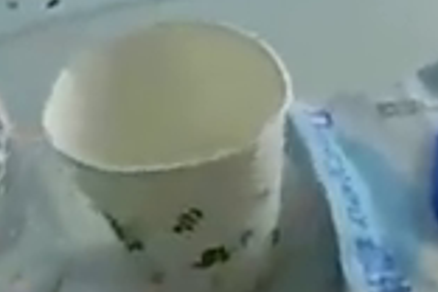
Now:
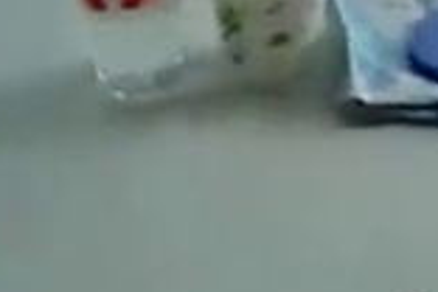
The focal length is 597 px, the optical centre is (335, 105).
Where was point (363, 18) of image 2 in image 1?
[353, 147]
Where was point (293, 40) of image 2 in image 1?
[235, 253]
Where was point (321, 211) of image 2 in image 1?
out of view
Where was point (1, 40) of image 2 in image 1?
out of view
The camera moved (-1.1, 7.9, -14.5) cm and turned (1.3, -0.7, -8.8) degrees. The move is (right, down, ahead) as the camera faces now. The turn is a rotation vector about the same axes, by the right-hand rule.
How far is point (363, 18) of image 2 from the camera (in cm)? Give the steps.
Same point in image 1: (353, 147)
Lens distortion: small
With the camera's turn undone = (353, 147) rotated by (-1.3, 0.7, 8.8) degrees = (353, 163)
Parallax in y = 163 - 18 = 145 px
Pixels from centre = 163 - 105 = 58 px
Depth = (focal length * move down - pixels from centre * move ahead) / parallax = (597 * 7.9 - 58 * (-14.5)) / 145 = (4716.3 - (-841)) / 145 = 5557.3 / 145 = 38.3 cm
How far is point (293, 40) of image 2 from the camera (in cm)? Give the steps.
Same point in image 1: (235, 253)
Lens distortion: small
With the camera's turn undone = (235, 253) rotated by (-1.3, 0.7, 8.8) degrees = (219, 250)
Parallax in y = 250 - 40 = 210 px
Pixels from centre = 250 - 105 = 145 px
Depth = (focal length * move down - pixels from centre * move ahead) / parallax = (597 * 7.9 - 145 * (-14.5)) / 210 = (4716.3 - (-2102.5)) / 210 = 6818.8 / 210 = 32.5 cm
